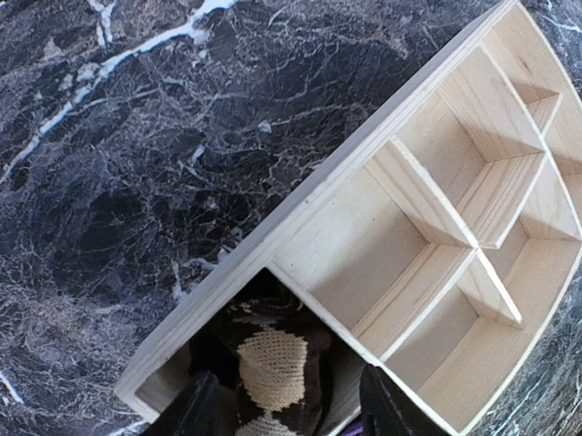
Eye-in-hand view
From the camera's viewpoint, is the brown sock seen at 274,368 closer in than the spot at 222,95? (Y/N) Y.
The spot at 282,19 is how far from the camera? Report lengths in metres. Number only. 0.157
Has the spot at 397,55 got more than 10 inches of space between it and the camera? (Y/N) N.
